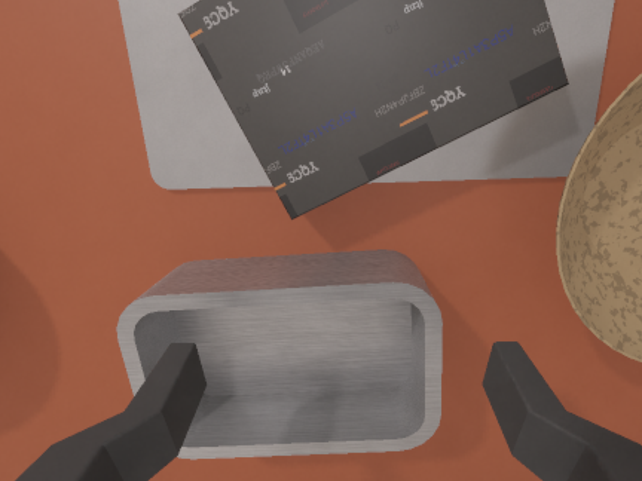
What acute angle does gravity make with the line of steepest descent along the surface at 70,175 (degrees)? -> 90
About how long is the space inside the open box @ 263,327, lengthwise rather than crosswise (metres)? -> 0.122
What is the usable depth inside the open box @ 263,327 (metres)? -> 0.033
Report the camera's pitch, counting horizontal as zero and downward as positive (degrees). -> 72
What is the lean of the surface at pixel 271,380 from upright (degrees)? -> 90
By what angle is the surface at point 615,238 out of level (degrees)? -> 0
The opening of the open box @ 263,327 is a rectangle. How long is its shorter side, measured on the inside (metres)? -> 0.071
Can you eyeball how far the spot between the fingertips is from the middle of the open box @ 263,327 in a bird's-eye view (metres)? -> 0.034
